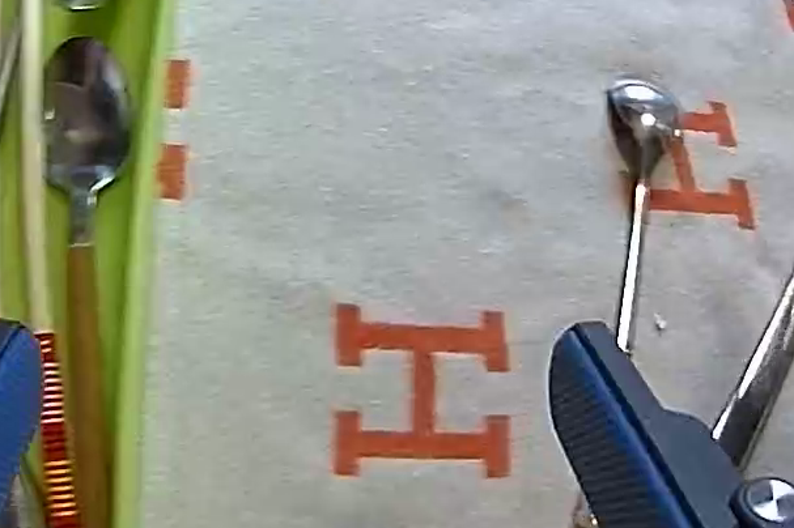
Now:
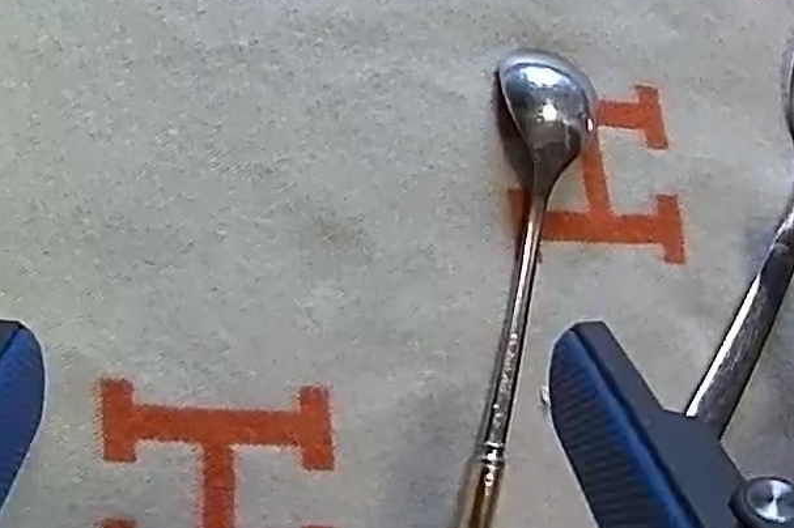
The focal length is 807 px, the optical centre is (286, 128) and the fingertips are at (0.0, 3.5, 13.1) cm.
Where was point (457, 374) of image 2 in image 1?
[594, 301]
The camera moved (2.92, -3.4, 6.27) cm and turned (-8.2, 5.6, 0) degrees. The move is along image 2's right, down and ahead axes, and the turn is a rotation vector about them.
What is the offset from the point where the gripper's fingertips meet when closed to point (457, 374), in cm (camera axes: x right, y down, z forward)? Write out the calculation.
Same point in image 1: (594, 301)
Lens distortion: noticeable, but triangulation still works here
With the camera's turn undone = (594, 301) rotated by (8.2, -5.6, 0) degrees = (501, 179)
Disparity in y = 179 - 374 = -195 px
Pixels from centre = 179 - 128 = 51 px
Depth = (focal length * move down - pixels from centre * move ahead) / disparity = (807 * (-3.4) - 51 * 6.27) / (-195) = (-2743.8 - 319.77) / (-195) = -3063.57 / (-195) = 15.7 cm
Right of the camera ≈ 3.5 cm
Down from the camera ≈ 5.0 cm
Offset = (right, down, depth) - fingertips = (3.5, 5.0, 15.7) - (0.0, 3.5, 13.1) = (3.5, 1.5, 2.6) cm
Would the fingertips close on that exact spot? no
